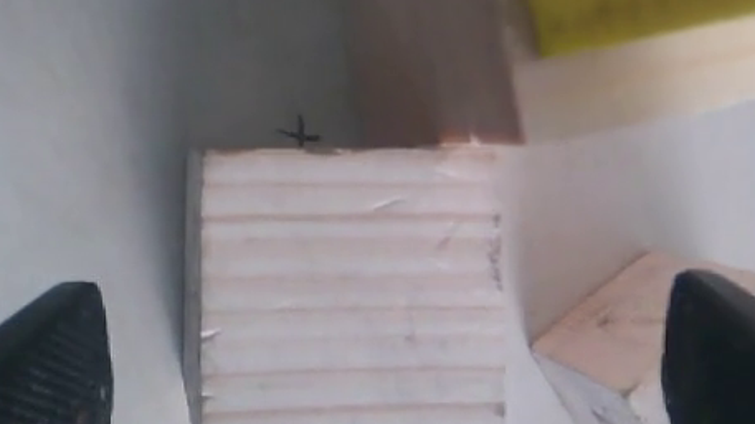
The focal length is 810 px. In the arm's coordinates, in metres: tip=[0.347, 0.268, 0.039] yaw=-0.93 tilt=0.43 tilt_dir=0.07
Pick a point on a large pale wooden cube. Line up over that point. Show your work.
Large pale wooden cube: pixel (344, 307)
Where the gripper would land: (368, 317)
Gap right in the picture ≈ -0.004 m
Gap up in the picture ≈ 0.002 m
Picture right, in the arm's axes = (cos(yaw), sin(yaw)) = (cos(-0.93), sin(-0.93)) = (0.598, -0.802)
Picture up, in the arm's axes = (-sin(yaw), cos(yaw)) = (0.802, 0.598)
Move = gap right · picture right + gap up · picture up = -0.004 · (0.598, -0.802) + 0.002 · (0.802, 0.598) = (-0.001, 0.004) m
Target = tip + move = (0.347, 0.268) + (-0.001, 0.004) = (0.346, 0.272) m
Length of the move = √((-0.001)² + 0.004²) = 0.004 m
Lined up before the move (within 0.02 m)? 0.004 < 0.02, so yes
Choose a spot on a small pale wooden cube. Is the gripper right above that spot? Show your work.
Small pale wooden cube: pixel (598, 357)
Where the gripper would land: (368, 317)
Gap right in the picture ≈ 0.025 m
Gap up in the picture ≈ 0.001 m
Picture right, in the arm's axes = (cos(yaw), sin(yaw)) = (cos(-0.93), sin(-0.93)) = (0.598, -0.802)
Picture up, in the arm's axes = (-sin(yaw), cos(yaw)) = (0.802, 0.598)
Move = gap right · picture right + gap up · picture up = 0.025 · (0.598, -0.802) + 0.001 · (0.802, 0.598) = (0.016, -0.019) m
Target = tip + move = (0.347, 0.268) + (0.016, -0.019) = (0.363, 0.249) m
Length of the move = √(0.016² + (-0.019)²) = 0.025 m
Lined up (within 0.02 m)? 0.025 ≥ 0.02, so no
